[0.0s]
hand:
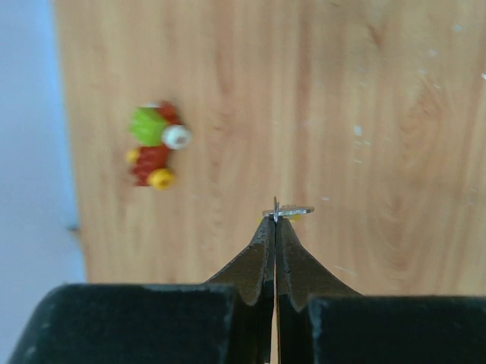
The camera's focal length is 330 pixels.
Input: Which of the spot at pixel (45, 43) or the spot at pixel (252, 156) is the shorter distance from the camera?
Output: Of the spot at pixel (45, 43) and the spot at pixel (252, 156), the shallower in depth is the spot at pixel (252, 156).
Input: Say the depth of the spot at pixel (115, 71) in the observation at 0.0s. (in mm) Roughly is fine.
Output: The z-distance from the camera to the spot at pixel (115, 71) in the observation at 0.0s is 463mm.
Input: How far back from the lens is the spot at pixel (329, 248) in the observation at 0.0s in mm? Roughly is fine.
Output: From the lens, the spot at pixel (329, 248) in the observation at 0.0s is about 310mm away.
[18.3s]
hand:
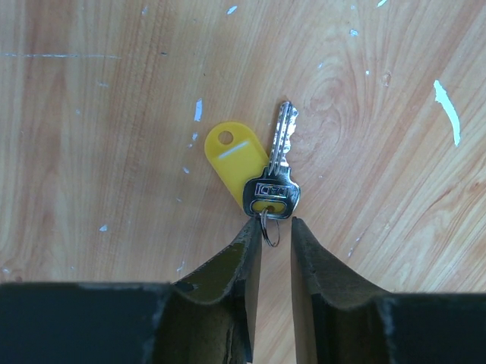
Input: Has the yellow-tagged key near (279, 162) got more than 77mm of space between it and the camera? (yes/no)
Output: yes
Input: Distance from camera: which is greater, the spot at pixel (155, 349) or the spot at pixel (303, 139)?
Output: Between the spot at pixel (155, 349) and the spot at pixel (303, 139), the more distant from the lens is the spot at pixel (303, 139).
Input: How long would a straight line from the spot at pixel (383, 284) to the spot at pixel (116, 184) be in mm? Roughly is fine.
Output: The distance separating the spot at pixel (383, 284) and the spot at pixel (116, 184) is roughly 149mm.
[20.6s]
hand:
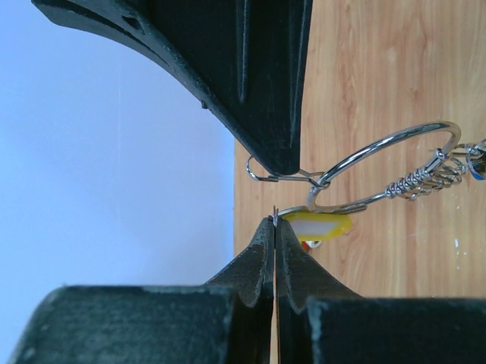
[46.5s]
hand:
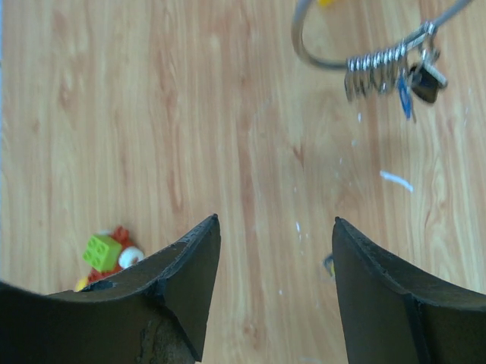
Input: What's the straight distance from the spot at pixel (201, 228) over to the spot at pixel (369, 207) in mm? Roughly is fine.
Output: The spot at pixel (369, 207) lies at a distance from the spot at pixel (201, 228) of about 221mm.
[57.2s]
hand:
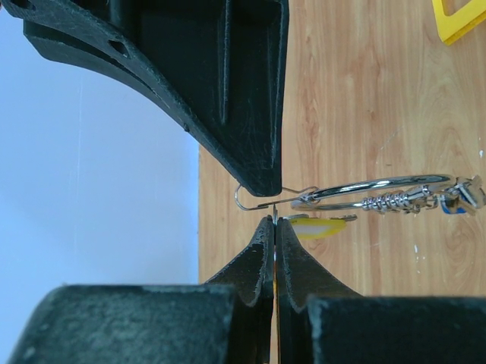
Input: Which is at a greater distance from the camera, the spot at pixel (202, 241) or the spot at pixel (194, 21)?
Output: For the spot at pixel (202, 241) versus the spot at pixel (194, 21), the deeper object is the spot at pixel (202, 241).
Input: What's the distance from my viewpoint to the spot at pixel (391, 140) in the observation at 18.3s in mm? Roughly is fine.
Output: The camera is separated from the spot at pixel (391, 140) in the observation at 18.3s by 138mm.
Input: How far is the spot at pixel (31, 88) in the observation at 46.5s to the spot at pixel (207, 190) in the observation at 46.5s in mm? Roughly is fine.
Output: The 3D distance between the spot at pixel (31, 88) in the observation at 46.5s and the spot at pixel (207, 190) in the observation at 46.5s comes to 368mm.
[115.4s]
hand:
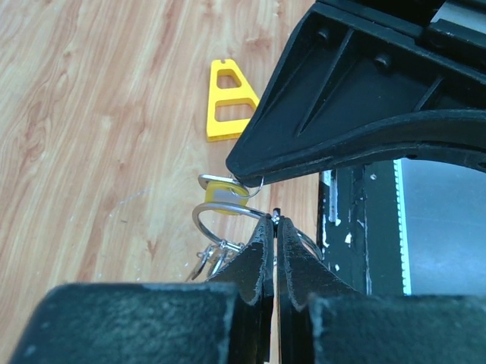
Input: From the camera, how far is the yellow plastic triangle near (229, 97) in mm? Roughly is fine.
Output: The image puts the yellow plastic triangle near (229, 97) at a depth of 476mm.
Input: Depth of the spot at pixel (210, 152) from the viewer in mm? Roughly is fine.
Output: Measured from the camera, the spot at pixel (210, 152) is 454mm away.
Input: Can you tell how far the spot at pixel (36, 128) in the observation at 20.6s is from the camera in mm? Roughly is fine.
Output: The spot at pixel (36, 128) in the observation at 20.6s has a depth from the camera of 593mm.
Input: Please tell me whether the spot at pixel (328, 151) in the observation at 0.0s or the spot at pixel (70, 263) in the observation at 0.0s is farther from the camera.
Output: From the camera's viewpoint, the farther of the spot at pixel (328, 151) in the observation at 0.0s and the spot at pixel (70, 263) in the observation at 0.0s is the spot at pixel (70, 263) in the observation at 0.0s.
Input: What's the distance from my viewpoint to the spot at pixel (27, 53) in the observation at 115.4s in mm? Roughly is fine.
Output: The spot at pixel (27, 53) in the observation at 115.4s sits 465mm from the camera.
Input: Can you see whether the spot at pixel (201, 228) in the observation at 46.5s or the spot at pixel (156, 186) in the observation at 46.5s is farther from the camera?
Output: Ranking the spot at pixel (201, 228) in the observation at 46.5s and the spot at pixel (156, 186) in the observation at 46.5s by depth, the farther comes out as the spot at pixel (156, 186) in the observation at 46.5s.
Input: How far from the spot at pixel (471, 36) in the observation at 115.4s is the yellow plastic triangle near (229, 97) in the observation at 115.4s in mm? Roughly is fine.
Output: From the yellow plastic triangle near (229, 97) in the observation at 115.4s to the spot at pixel (471, 36) in the observation at 115.4s it is 397mm.
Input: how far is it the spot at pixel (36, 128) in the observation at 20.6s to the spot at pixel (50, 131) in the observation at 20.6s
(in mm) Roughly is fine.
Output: Between the spot at pixel (36, 128) in the observation at 20.6s and the spot at pixel (50, 131) in the observation at 20.6s, the distance is 19mm.
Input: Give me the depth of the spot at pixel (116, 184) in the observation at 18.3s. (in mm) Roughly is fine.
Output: From the lens, the spot at pixel (116, 184) in the observation at 18.3s is about 145mm away.
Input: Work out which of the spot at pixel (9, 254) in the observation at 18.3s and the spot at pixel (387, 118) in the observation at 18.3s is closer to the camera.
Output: Between the spot at pixel (9, 254) in the observation at 18.3s and the spot at pixel (387, 118) in the observation at 18.3s, the lens is nearest to the spot at pixel (387, 118) in the observation at 18.3s.
